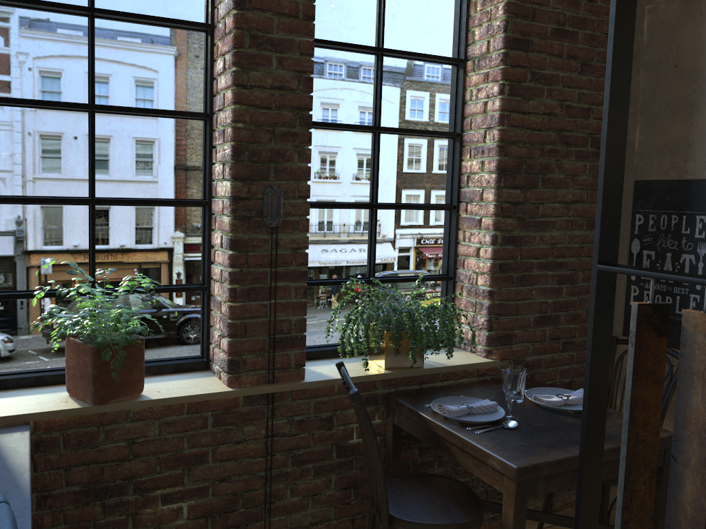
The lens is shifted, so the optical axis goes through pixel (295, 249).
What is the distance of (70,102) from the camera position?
7.13ft

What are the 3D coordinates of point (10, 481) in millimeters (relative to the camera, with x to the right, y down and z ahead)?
(-727, 597, 1555)

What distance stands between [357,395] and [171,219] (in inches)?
39.5

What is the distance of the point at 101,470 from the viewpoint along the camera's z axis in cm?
210

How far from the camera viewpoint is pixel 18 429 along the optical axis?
189 centimetres

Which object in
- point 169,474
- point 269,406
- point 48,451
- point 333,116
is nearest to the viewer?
point 48,451

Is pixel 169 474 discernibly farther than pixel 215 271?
No

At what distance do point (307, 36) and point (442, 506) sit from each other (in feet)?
5.80

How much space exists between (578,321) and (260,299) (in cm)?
166

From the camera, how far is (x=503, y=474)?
6.24 ft

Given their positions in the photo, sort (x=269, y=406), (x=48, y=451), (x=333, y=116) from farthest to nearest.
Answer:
(x=333, y=116) > (x=269, y=406) > (x=48, y=451)

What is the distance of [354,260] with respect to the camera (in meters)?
2.74

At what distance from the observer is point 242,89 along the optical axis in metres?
2.16

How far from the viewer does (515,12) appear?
2617 mm

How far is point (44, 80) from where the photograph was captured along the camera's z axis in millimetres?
2164

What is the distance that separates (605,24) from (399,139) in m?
1.12

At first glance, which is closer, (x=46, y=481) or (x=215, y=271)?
(x=46, y=481)

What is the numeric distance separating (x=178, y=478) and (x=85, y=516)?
1.08 ft

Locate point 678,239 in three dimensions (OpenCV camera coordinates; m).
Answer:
(1.73, -0.04, 2.74)

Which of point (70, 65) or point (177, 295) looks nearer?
point (70, 65)

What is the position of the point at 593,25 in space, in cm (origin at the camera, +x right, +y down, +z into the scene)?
(138, -103, 281)

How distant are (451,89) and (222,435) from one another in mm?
1869

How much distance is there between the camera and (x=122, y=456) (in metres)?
2.11
